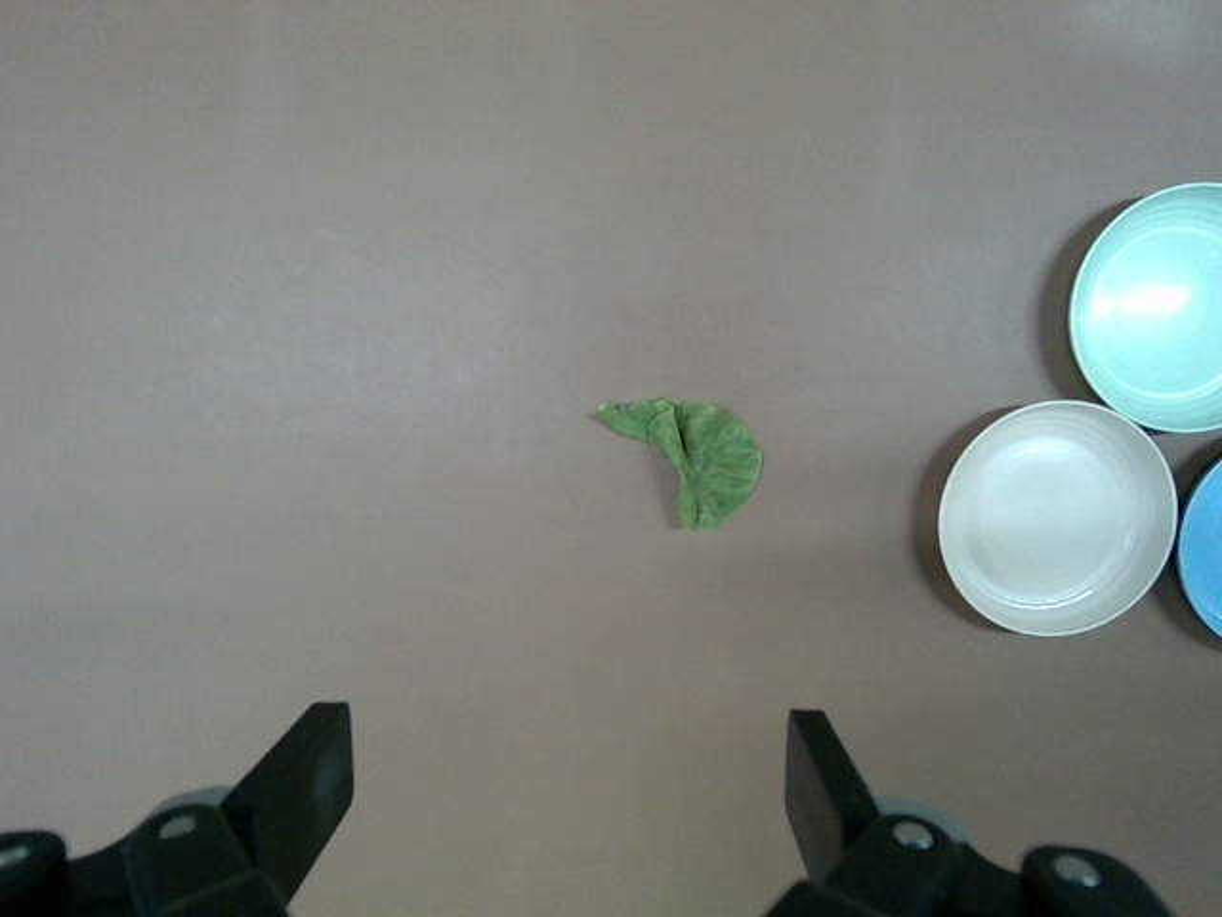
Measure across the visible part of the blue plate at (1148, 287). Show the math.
Physical size ≈ 18.4 cm
Edges: (1145, 197), (1145, 426)
Apparent size = 426 - 197 = 229 px
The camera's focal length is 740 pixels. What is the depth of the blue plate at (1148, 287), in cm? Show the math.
Distance from the camera = focal length × physical size / apparent size = 740 × 18.4 / 229 = 59.5 cm
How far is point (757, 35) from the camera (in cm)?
60.0
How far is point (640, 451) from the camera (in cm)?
63.5
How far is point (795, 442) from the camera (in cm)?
63.2
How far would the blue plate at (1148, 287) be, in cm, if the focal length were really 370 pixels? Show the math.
Distance from the camera = focal length × physical size / apparent size = 370 × 18.4 / 229 = 29.7 cm
